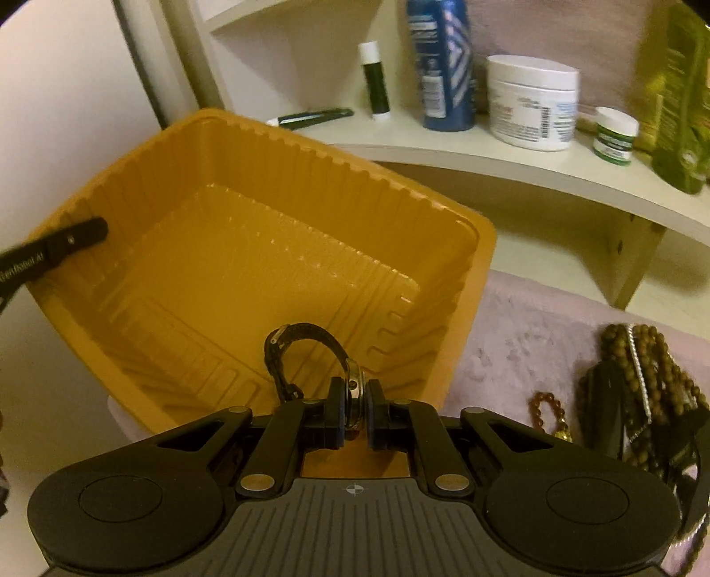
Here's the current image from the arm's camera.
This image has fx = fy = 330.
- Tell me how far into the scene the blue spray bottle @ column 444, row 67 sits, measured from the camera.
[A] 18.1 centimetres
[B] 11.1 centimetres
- [A] 18.1 centimetres
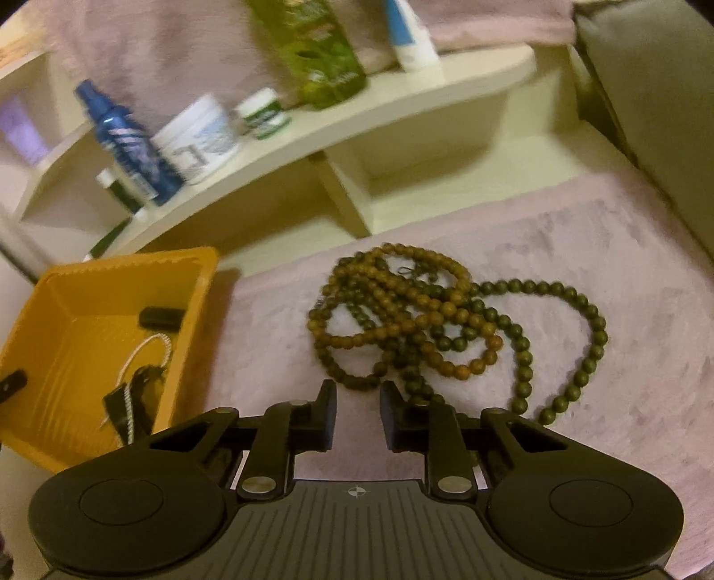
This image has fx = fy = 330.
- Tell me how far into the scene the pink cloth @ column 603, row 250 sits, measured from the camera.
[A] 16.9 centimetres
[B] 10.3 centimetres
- [A] 16.9 centimetres
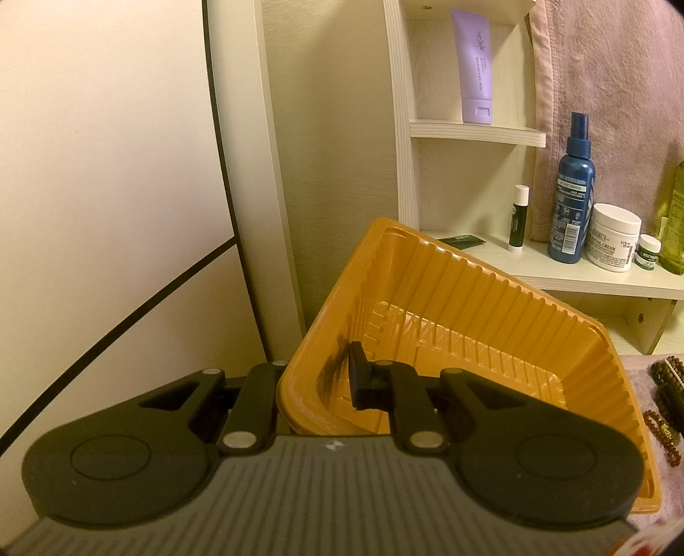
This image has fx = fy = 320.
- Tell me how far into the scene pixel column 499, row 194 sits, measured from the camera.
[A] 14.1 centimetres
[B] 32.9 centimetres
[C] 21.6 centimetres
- [B] 32.9 centimetres
